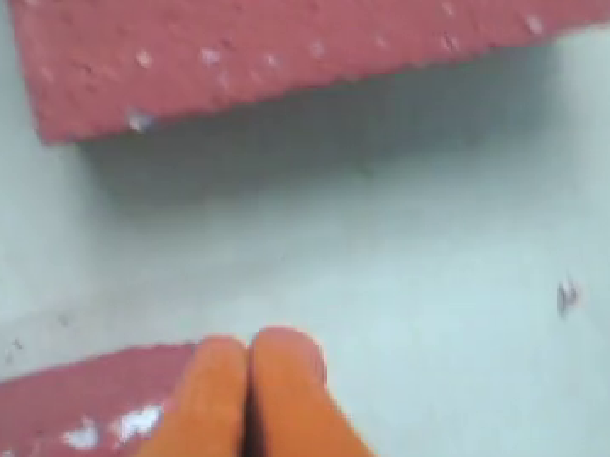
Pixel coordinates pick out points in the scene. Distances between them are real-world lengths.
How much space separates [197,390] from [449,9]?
8.6 cm

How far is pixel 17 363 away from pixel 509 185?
12.4 cm

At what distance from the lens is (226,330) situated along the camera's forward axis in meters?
0.201

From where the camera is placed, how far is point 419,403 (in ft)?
0.692

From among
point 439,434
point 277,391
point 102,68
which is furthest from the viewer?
point 439,434

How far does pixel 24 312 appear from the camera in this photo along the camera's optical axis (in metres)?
0.193

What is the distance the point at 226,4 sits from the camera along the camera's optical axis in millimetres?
143

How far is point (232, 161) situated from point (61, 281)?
49 millimetres

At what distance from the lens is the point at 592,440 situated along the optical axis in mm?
219

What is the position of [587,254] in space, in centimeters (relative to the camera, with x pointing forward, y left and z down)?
(21.2, -6.9, 0.6)

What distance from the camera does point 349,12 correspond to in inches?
5.76

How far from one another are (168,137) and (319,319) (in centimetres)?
5.7

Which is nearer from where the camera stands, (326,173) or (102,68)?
(102,68)

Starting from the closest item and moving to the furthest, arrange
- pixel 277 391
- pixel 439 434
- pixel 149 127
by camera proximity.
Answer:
1. pixel 277 391
2. pixel 149 127
3. pixel 439 434

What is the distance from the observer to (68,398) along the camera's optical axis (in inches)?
6.85

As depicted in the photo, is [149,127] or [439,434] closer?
[149,127]

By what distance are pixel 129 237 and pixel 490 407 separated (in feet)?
0.322

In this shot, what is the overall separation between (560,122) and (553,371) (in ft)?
0.202

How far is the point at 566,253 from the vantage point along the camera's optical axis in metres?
0.211

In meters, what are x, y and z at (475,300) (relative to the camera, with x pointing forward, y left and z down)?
(0.209, -0.041, 0.017)

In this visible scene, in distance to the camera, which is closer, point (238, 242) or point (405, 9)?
point (405, 9)

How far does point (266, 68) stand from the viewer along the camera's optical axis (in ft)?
0.479

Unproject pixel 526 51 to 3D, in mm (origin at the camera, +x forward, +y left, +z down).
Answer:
(202, -53, -43)
